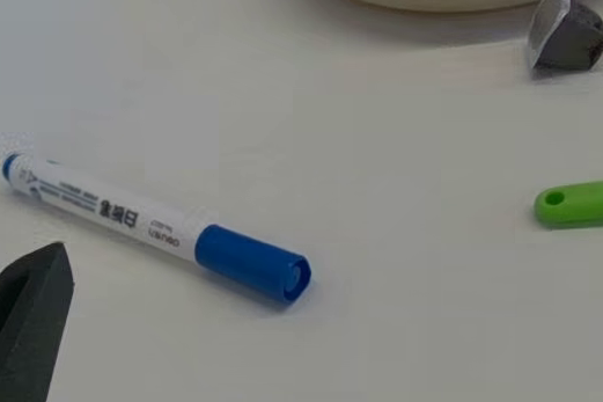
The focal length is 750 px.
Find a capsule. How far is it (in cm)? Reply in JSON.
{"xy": [567, 30], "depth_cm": 29.8}
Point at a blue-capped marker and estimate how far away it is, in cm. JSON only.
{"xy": [155, 227], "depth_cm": 26.8}
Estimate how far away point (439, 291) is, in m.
0.245
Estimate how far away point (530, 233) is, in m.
0.255
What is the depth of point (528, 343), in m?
0.226
